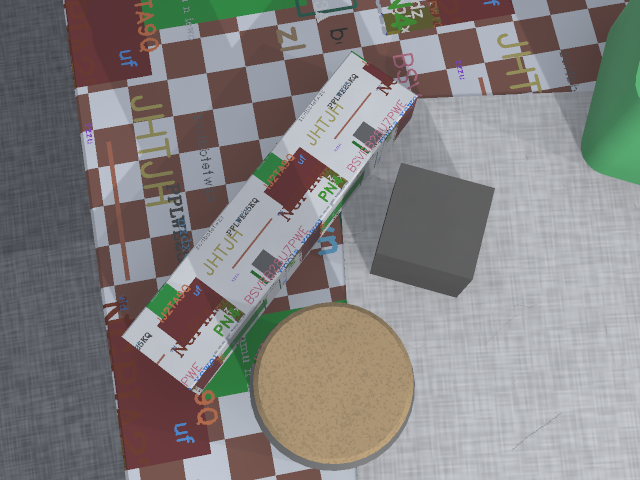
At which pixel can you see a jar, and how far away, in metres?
(332, 386), 0.328 metres

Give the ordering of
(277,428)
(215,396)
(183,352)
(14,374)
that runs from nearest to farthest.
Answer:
(277,428), (183,352), (215,396), (14,374)

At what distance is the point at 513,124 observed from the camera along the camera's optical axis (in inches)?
19.60

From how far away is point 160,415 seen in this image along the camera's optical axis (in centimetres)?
45.6

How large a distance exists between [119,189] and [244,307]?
0.111 m

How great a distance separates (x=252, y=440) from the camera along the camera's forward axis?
1.489 feet

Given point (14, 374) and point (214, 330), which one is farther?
point (14, 374)

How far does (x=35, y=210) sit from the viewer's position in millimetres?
1385

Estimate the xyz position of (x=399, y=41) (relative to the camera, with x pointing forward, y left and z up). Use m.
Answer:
(0.511, -0.047, 0.117)

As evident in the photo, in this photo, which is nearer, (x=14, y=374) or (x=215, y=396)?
(x=215, y=396)

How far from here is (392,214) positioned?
433 mm

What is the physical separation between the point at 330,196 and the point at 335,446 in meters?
0.160

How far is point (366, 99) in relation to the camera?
0.461 m

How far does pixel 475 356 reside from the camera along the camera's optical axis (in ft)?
1.525

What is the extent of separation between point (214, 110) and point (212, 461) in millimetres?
195

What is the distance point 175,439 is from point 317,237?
0.425 feet

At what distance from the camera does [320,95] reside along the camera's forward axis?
0.462 metres

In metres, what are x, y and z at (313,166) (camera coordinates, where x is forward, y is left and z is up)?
(0.452, 0.003, 0.038)
